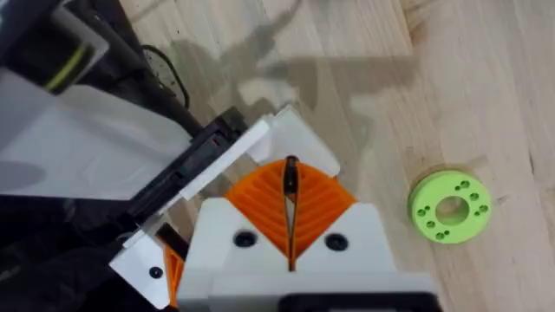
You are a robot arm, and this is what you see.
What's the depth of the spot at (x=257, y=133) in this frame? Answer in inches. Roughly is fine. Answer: 7 inches
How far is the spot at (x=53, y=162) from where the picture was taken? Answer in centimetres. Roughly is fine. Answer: 13 centimetres
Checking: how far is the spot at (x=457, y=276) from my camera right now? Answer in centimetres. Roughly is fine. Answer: 40 centimetres
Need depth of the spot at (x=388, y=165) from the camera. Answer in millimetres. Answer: 369 millimetres
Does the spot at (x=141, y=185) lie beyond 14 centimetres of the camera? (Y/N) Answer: Y
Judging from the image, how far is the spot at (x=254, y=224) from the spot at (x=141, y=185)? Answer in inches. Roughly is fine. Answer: 4 inches
